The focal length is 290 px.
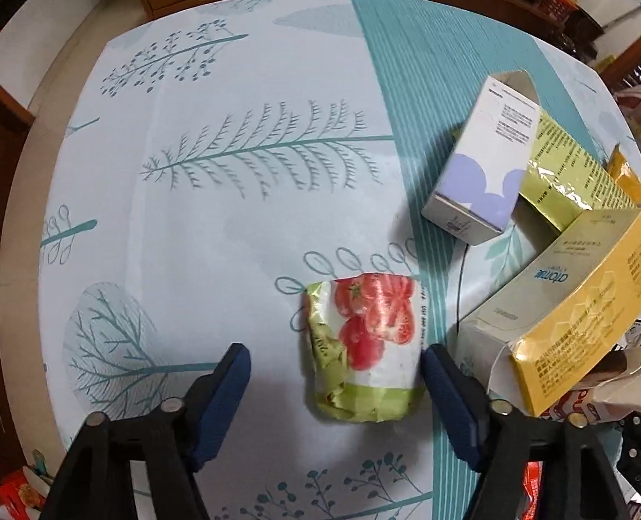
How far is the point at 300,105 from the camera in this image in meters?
0.140

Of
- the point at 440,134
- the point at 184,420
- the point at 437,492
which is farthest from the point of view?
the point at 440,134

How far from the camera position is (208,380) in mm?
84

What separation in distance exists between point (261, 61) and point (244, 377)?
0.573ft

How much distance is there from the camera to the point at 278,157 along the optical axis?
0.436 ft

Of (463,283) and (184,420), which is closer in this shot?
(184,420)

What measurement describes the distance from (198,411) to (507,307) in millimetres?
119

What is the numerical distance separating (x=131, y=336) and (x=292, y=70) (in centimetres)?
16.9

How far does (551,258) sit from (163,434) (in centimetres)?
16.8

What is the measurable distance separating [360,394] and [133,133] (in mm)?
183

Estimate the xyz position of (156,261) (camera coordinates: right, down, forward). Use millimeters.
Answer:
(-78, 0, 121)

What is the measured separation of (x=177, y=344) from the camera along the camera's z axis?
0.115 m

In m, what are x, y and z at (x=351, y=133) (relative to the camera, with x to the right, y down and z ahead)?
(0.015, -0.065, 0.137)

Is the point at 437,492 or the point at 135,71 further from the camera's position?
the point at 135,71

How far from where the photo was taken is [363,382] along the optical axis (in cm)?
9.9

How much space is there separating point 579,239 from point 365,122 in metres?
0.126

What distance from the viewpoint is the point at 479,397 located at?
0.070 metres

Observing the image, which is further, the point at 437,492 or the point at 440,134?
the point at 440,134

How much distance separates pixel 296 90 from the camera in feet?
0.465

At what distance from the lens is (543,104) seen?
0.515ft

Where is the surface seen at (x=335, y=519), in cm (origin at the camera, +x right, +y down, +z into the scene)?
(0.6, 13.0, 10.0)

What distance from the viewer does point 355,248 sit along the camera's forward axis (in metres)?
0.126

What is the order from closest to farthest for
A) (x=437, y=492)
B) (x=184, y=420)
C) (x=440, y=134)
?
(x=184, y=420) < (x=437, y=492) < (x=440, y=134)
